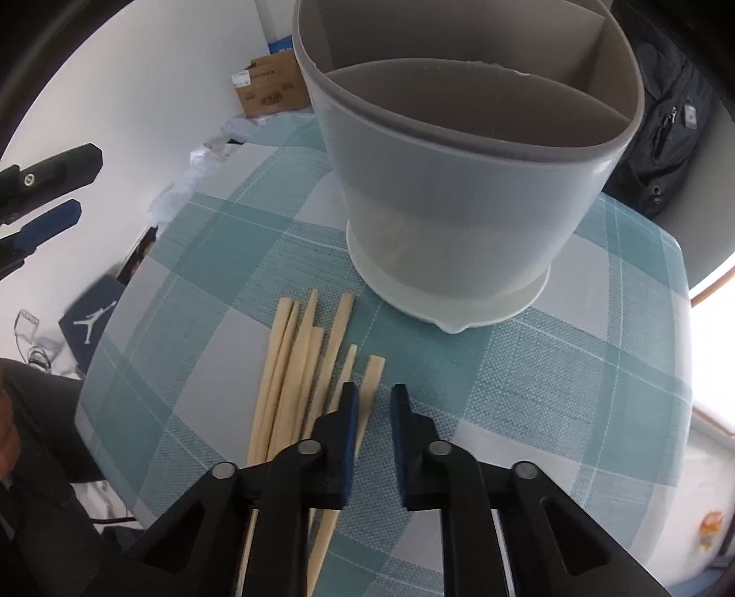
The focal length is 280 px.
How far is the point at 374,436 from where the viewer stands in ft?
0.390

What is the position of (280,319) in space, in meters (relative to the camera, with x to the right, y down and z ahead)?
(-0.050, 0.001, 0.142)

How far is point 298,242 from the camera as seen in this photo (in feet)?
0.539

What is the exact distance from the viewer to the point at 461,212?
6.5 cm

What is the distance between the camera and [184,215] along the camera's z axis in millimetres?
189

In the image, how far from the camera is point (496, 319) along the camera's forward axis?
11.7 cm

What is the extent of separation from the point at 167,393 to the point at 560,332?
22.8cm

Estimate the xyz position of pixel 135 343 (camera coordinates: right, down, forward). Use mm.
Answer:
(-169, 18, 145)

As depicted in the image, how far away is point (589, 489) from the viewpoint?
0.307ft

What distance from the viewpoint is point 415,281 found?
11.2cm

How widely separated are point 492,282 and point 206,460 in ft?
0.526

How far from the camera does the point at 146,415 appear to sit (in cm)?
12.5

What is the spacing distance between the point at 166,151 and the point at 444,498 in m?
1.106

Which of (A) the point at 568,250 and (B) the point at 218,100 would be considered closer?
(A) the point at 568,250

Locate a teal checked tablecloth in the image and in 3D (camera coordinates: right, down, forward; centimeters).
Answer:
(574,368), at (10.6, 2.7, 12.2)

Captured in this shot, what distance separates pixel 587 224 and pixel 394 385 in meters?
0.186

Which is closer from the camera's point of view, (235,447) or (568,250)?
(235,447)

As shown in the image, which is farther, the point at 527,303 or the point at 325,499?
the point at 527,303

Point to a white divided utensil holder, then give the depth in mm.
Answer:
(464, 193), 59 mm
